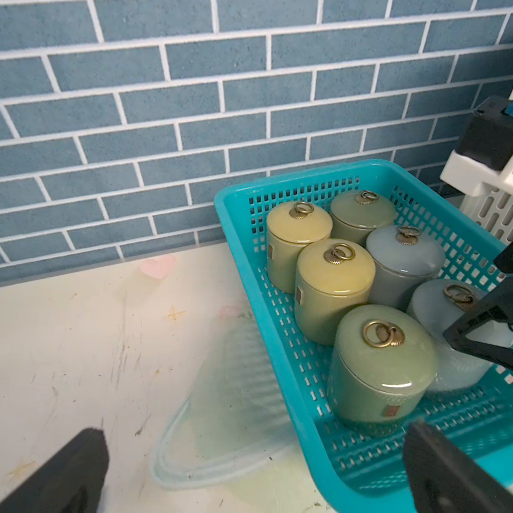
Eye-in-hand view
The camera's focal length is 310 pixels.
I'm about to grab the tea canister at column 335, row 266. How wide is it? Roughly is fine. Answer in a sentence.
I'd say 7 centimeters.
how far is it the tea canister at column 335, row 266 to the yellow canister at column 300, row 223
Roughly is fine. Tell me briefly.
8 centimeters or so.
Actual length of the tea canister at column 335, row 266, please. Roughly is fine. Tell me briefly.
11 centimeters, roughly.
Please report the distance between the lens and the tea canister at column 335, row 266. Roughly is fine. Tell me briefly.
Somewhere near 32 centimeters.
